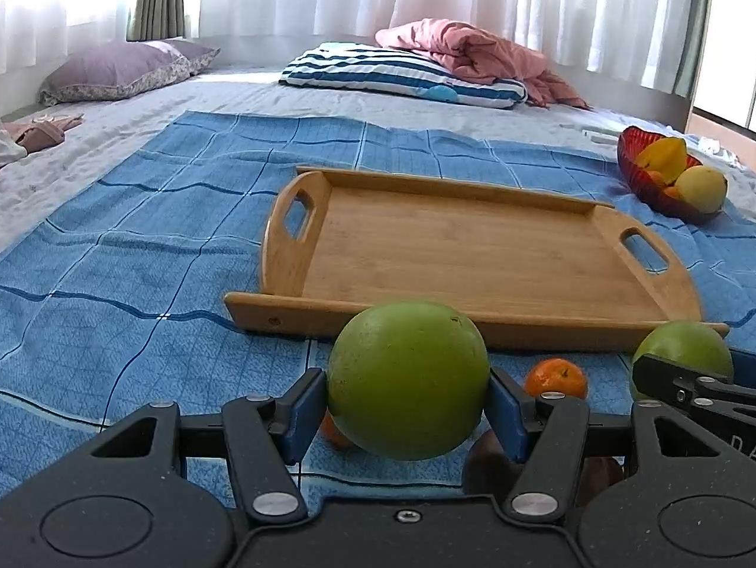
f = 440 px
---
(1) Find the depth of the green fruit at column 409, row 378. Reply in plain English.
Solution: About 0.125 m.
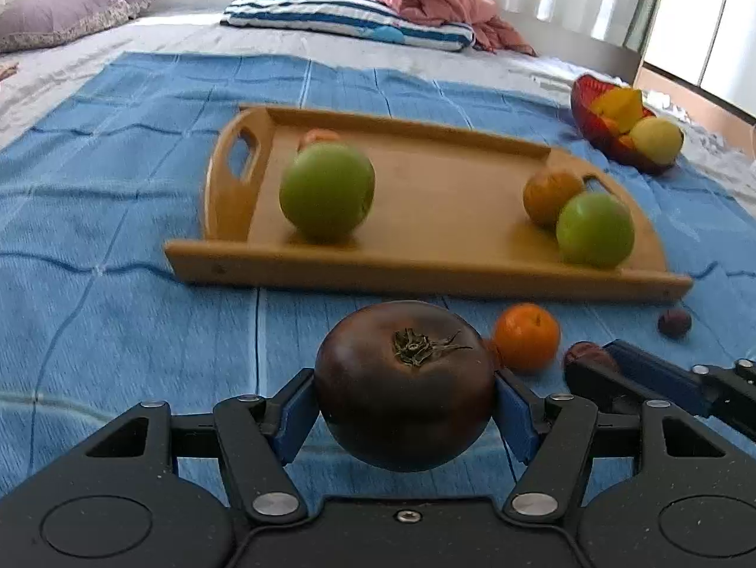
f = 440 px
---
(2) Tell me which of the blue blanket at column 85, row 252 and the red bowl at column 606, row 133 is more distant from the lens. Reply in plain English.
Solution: It would be the red bowl.
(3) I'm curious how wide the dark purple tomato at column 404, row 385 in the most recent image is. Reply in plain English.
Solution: Around 0.056 m across.
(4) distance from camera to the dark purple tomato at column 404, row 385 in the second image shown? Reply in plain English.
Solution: The dark purple tomato at column 404, row 385 in the second image shown sits about 0.123 m away.
